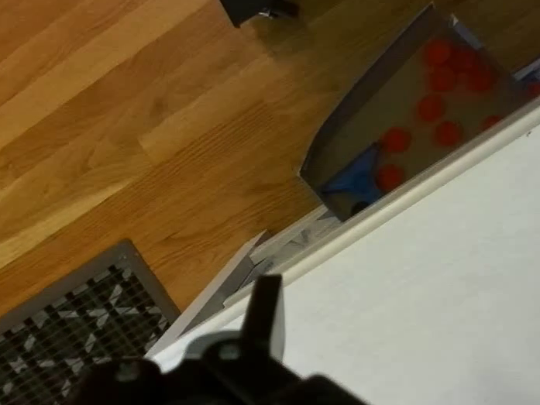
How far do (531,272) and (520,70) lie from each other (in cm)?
56.4

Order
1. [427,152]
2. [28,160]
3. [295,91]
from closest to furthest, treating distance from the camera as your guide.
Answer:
[427,152], [295,91], [28,160]

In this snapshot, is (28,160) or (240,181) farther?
(28,160)

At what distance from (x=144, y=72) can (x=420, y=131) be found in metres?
0.493

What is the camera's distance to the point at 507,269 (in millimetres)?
328

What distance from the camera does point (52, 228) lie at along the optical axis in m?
1.070

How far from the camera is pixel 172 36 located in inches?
37.55

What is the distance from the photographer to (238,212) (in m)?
0.993

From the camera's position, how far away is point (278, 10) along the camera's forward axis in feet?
2.873

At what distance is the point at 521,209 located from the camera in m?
0.319

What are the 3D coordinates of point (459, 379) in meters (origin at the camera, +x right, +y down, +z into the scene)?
(0.120, 0.113, 0.347)

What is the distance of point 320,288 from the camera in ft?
1.154

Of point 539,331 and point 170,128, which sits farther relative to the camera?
point 170,128

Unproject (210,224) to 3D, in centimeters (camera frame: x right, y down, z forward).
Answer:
(-10.2, 4.0, 100.8)

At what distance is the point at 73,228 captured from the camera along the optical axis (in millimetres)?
1061

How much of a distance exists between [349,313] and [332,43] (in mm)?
640

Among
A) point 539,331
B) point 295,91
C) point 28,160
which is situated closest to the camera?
point 539,331

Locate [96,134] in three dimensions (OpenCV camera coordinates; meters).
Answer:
(-0.293, -0.115, 1.016)

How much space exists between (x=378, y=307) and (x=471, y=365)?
71 mm

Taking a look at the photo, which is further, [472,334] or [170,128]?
[170,128]

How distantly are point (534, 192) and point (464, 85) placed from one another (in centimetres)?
40.0

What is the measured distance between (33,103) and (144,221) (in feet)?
0.887

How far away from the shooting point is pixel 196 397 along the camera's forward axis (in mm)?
111
